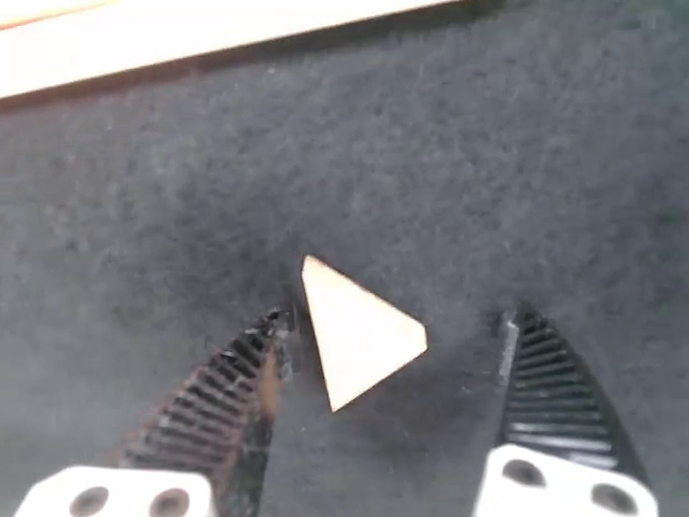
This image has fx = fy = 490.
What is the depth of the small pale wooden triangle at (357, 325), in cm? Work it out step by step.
Physical span ~ 2.3 cm
Opposite edges: (315, 335), (406, 314)
Span in pixels = sqrt((406 - 315)**2 + (335 - 314)**2) = 93 px
Depth = focal length * physical span / span in pixels = 490 * 2.3 / 93 = 12.1 cm
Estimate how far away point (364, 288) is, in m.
0.12
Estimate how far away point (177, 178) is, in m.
0.10
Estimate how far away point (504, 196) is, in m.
0.10
